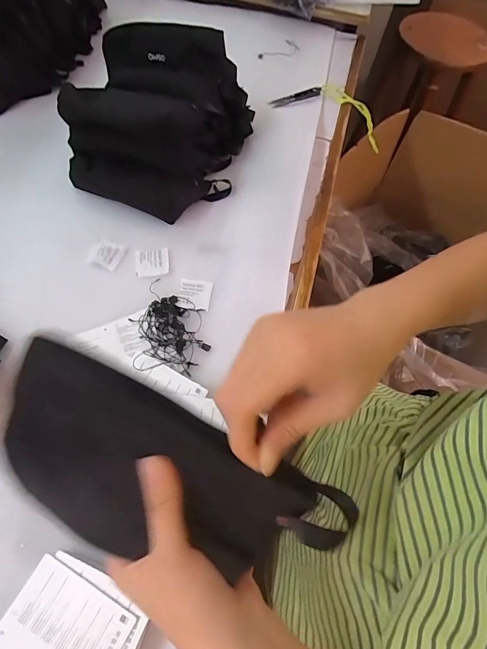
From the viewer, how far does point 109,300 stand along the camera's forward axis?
0.45 m

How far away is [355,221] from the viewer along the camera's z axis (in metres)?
0.76

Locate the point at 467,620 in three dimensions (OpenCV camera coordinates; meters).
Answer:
(0.115, 0.152, 0.191)

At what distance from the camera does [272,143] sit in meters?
0.57

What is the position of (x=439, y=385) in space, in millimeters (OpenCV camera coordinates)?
(326, 102, 620)

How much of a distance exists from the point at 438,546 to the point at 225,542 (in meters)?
0.14

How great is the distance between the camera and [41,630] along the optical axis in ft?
0.93

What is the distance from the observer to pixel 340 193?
120.1 centimetres

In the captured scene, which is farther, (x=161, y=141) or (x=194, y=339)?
(x=161, y=141)

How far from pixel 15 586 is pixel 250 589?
0.23m

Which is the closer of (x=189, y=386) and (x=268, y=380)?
(x=268, y=380)

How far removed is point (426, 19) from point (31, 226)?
1.29 metres

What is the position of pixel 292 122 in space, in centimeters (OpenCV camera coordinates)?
(7.9, -33.1, 60.8)

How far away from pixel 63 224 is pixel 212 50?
0.30 metres

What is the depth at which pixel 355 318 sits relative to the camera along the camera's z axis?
9.54 inches

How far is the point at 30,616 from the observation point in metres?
0.29

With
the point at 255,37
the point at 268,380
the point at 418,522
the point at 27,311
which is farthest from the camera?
the point at 255,37

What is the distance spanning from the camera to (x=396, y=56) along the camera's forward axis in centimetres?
102.7

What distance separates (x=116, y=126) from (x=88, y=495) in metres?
0.43

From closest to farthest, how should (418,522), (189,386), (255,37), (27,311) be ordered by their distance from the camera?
(418,522) < (189,386) < (27,311) < (255,37)

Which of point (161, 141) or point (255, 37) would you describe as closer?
point (161, 141)

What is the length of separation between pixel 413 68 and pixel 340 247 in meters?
0.77

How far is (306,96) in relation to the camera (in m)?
0.64
